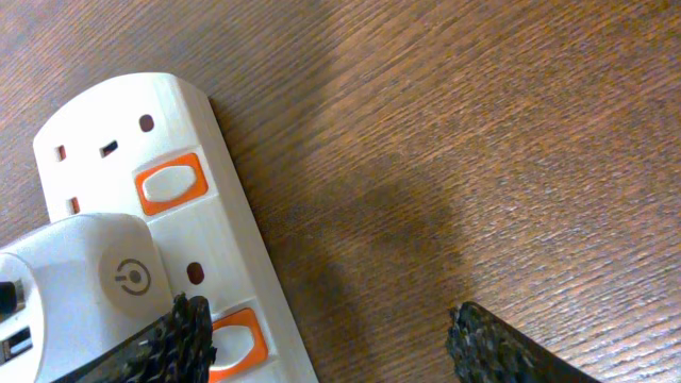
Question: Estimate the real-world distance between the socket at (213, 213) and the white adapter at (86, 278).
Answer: Somewhere around 3.8 centimetres.

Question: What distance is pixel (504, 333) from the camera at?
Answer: I'd say 7.3 centimetres.

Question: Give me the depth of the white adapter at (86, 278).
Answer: About 8.0 centimetres.

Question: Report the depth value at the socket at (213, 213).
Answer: It's roughly 11.0 centimetres from the lens.

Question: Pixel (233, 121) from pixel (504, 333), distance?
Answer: I'd say 11.8 centimetres.

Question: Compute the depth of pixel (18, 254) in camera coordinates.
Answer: The depth is 7.8 centimetres.

